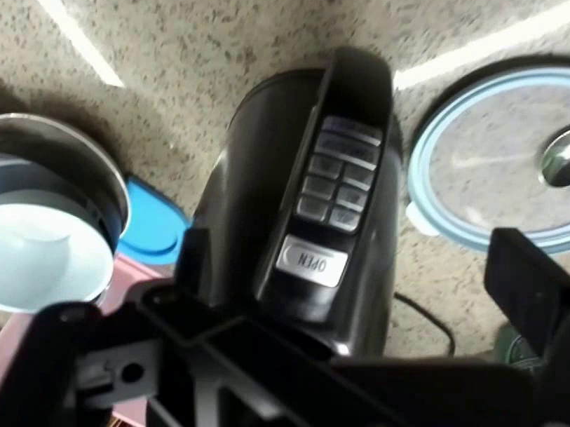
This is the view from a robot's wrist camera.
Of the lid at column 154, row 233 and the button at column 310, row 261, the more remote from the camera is the lid.
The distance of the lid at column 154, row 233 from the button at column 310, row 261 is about 37 cm.
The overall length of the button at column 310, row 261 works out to 3 cm.
